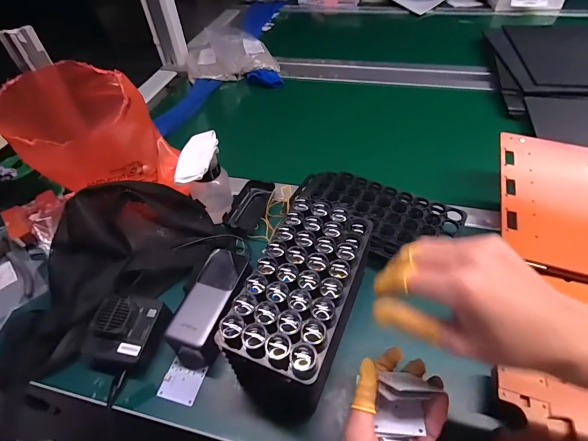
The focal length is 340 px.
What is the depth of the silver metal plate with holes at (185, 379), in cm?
39.3
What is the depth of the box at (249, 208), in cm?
55.6
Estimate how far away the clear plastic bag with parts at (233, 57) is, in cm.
93.3
